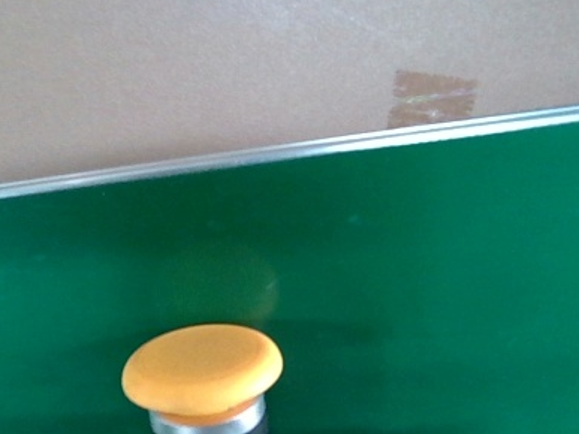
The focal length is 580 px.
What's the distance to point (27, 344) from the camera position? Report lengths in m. About 0.151 meters.
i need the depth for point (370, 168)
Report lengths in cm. About 14.5 centimeters.
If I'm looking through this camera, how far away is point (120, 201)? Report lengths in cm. About 14.4 centimeters.
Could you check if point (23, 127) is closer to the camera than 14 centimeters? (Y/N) N.
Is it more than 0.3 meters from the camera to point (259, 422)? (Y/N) N.
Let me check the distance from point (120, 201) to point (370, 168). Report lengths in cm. About 6.2 centimeters.
